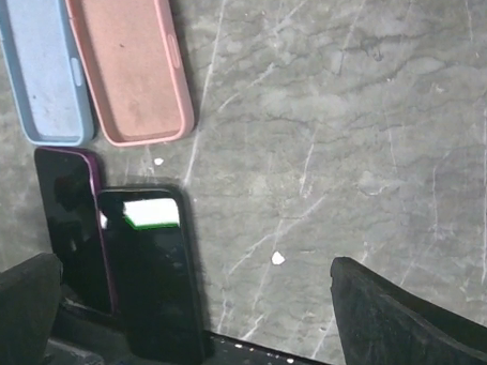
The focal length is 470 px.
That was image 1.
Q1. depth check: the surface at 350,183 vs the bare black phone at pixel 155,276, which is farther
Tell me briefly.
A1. the bare black phone at pixel 155,276

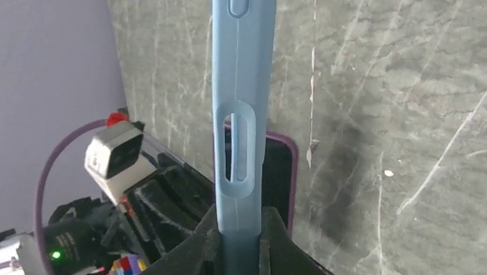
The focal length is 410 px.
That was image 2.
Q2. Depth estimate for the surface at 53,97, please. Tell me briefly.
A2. 29.6 in or so.

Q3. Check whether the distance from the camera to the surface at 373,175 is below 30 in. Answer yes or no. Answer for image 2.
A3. yes

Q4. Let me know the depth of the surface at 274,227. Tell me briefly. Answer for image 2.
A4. Roughly 4.5 in from the viewpoint.

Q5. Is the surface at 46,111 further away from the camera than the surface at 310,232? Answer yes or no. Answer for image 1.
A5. yes

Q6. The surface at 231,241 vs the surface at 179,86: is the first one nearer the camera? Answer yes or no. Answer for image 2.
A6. yes

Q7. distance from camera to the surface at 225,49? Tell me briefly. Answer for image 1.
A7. Roughly 10.9 in.

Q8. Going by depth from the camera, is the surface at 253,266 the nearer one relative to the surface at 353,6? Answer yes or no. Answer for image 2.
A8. yes

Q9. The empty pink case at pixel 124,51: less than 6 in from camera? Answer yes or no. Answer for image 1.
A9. no

